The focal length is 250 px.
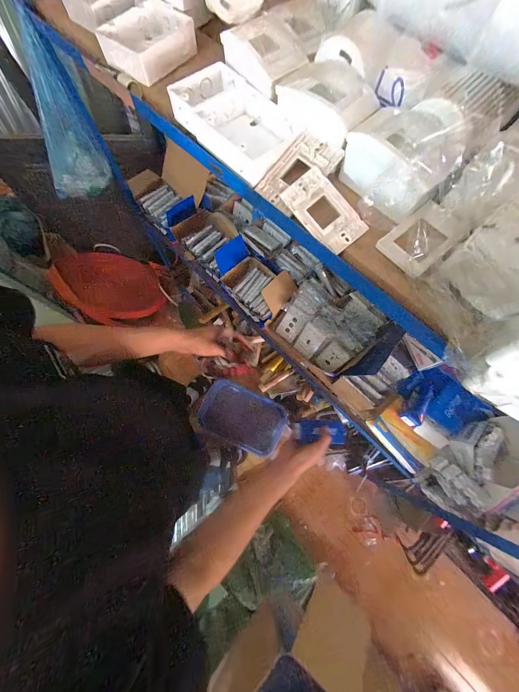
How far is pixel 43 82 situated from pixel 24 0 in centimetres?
15.7

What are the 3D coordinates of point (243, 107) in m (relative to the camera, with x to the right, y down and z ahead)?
(-0.026, -0.382, 0.398)

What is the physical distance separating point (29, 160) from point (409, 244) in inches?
58.75

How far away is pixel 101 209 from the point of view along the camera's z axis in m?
1.168

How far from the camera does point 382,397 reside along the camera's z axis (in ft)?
2.430

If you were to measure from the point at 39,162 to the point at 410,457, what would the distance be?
176.3 cm

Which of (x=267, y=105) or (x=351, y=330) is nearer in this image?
(x=267, y=105)

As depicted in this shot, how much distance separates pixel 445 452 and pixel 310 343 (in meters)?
0.476

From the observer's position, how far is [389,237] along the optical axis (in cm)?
34.2

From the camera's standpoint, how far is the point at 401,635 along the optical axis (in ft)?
3.874

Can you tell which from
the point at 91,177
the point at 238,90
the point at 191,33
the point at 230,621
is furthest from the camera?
the point at 91,177

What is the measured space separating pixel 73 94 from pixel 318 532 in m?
1.931

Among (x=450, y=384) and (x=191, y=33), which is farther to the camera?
(x=450, y=384)

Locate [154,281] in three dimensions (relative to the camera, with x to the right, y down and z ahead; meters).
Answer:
(-0.602, -0.373, 1.413)

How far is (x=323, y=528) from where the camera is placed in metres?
1.304

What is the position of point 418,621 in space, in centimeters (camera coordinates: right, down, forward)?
(77.8, 134.6, 120.1)

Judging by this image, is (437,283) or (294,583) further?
(294,583)

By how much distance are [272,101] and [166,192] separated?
70.1 centimetres

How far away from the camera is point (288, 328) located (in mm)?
826

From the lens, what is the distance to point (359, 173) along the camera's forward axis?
347 mm

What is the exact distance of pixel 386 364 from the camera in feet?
2.504

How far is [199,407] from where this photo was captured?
143.3 cm

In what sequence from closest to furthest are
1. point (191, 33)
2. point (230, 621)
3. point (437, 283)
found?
point (437, 283) < point (191, 33) < point (230, 621)
